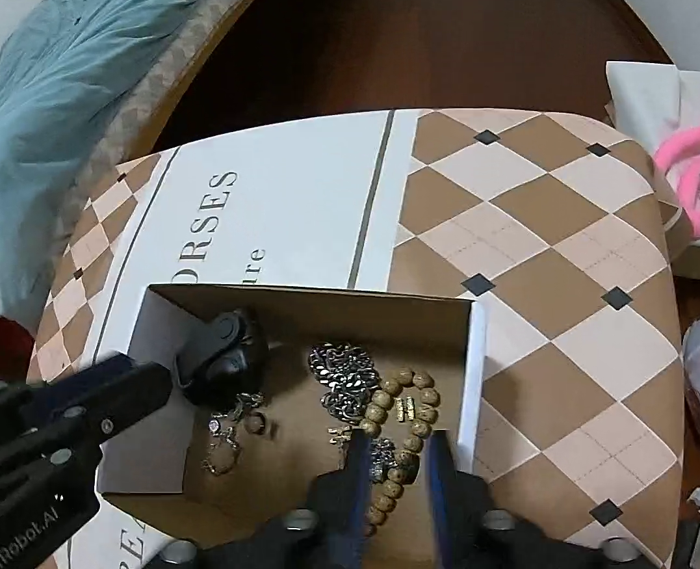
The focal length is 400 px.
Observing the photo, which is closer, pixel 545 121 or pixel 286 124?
pixel 545 121

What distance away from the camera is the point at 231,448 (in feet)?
0.727

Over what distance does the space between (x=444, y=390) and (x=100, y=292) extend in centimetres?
31.6

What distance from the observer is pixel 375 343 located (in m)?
0.213

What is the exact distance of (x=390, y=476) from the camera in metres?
0.183

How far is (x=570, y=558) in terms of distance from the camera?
0.180ft

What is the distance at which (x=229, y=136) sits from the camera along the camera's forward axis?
14.01 inches

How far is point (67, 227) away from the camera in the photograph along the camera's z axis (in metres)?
0.441

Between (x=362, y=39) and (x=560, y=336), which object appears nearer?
(x=560, y=336)

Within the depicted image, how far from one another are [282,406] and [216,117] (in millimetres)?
1208

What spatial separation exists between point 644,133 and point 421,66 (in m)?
0.690

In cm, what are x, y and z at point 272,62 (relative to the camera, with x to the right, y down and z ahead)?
(-28.8, -78.5, 124.3)

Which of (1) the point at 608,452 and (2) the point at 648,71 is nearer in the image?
(1) the point at 608,452

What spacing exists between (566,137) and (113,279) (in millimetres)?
393

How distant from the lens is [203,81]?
52.52 inches

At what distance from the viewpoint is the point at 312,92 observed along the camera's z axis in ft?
3.576

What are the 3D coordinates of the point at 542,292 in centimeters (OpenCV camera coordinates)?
(10.8, 0.3, 20.8)
